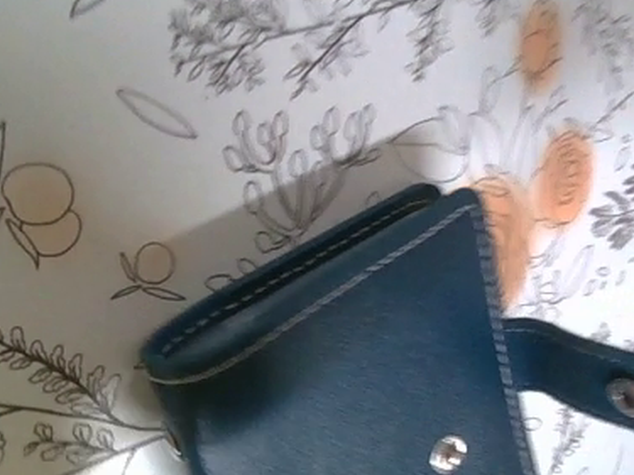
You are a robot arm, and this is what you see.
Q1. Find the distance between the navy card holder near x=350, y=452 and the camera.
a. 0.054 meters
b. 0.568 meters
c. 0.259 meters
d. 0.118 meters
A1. d

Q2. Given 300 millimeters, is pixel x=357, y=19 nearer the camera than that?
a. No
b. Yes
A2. b

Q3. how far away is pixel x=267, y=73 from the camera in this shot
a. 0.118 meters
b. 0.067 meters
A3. a

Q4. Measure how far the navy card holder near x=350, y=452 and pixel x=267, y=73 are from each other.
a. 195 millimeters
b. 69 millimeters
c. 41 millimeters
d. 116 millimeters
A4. b

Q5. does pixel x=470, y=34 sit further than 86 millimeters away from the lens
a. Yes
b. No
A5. a

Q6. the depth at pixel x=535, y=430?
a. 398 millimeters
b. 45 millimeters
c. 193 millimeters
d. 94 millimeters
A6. c

